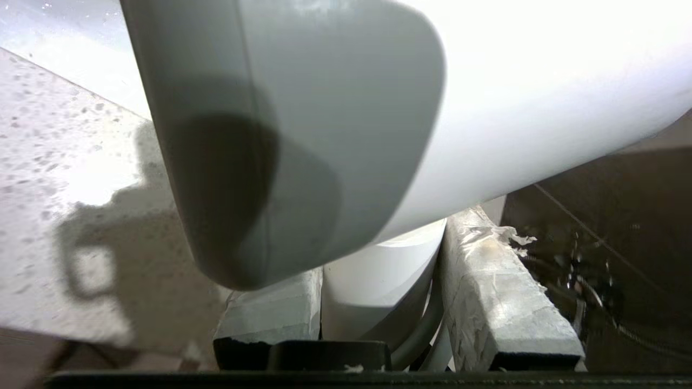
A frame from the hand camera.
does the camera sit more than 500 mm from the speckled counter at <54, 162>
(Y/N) N
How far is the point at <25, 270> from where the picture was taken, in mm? 196 mm
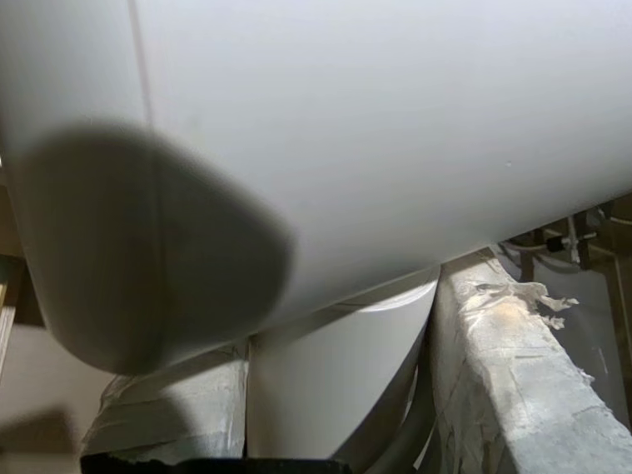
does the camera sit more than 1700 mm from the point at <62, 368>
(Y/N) N
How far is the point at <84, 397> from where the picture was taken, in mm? 881 mm
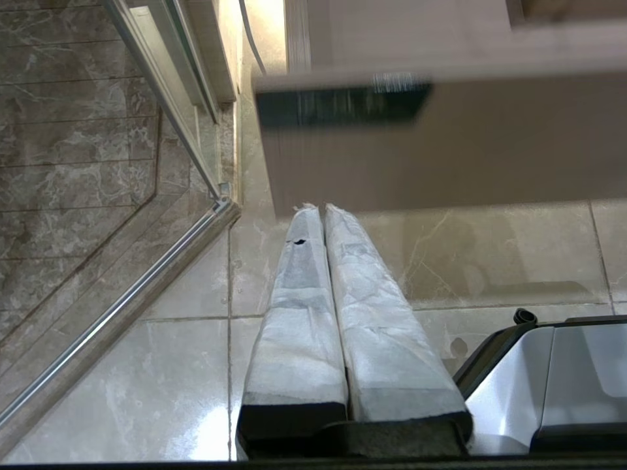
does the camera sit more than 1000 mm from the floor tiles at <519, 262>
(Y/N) N
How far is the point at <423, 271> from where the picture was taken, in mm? 644 mm
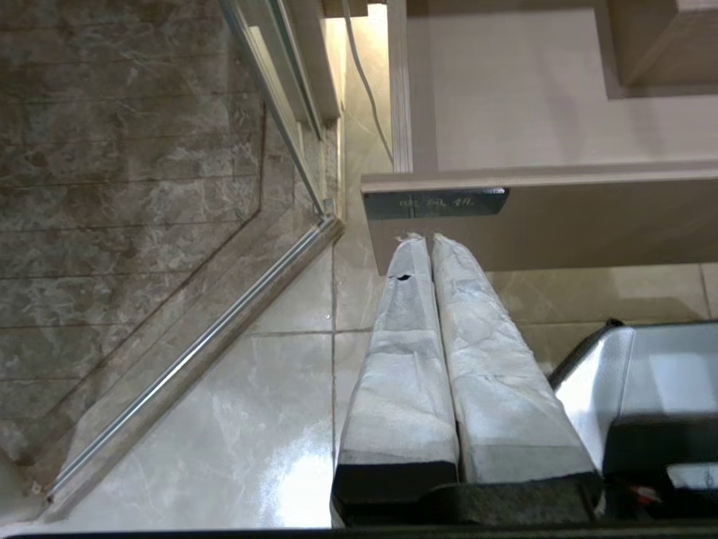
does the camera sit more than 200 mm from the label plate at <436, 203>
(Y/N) Y
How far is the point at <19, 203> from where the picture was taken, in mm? 783 mm
